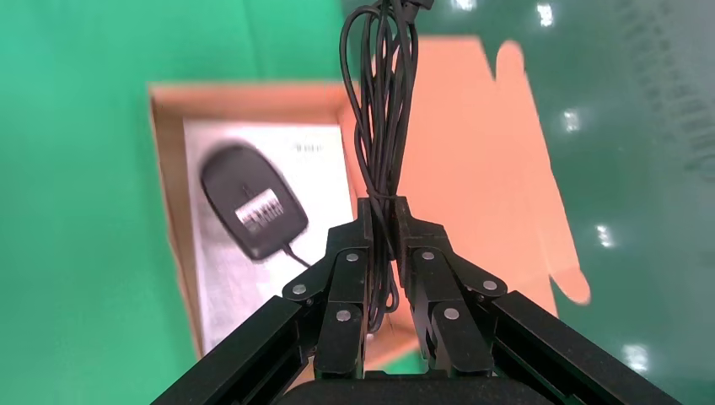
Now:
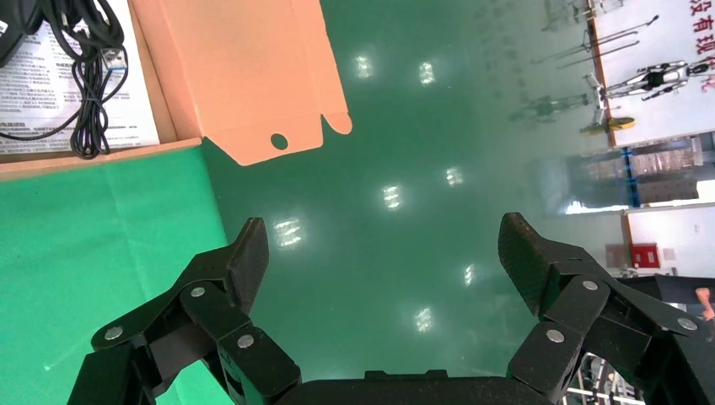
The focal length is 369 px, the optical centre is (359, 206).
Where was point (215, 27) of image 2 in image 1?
[438, 192]
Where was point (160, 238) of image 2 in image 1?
out of view
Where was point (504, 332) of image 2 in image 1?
out of view
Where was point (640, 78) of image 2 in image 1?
out of view
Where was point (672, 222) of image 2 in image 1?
out of view
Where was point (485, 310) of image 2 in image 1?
out of view
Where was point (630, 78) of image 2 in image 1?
out of view
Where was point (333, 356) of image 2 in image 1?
out of view
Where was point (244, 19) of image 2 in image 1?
[467, 175]
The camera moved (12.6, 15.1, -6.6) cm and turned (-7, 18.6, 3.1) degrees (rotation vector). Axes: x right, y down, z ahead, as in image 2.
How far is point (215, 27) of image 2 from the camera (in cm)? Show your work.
Match in image 1: (438, 192)
Lens distortion: small
Without the rotation = (438, 192) rotated by (7, -18.6, -3.1) degrees = (315, 146)
Disparity in y = 146 - 27 = 119 px
Pixels from centre = 146 - 206 = -60 px
Depth = (focal length * move down - pixels from centre * move ahead) / disparity = (369 * 15.1 - (-60) * (-6.6)) / 119 = (5571.9 - 396) / 119 = 5175.9 / 119 = 43.5 cm
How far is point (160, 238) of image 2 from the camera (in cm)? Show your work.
Match in image 1: out of view, so can't triangulate
Depth by eye: about 40.7 cm
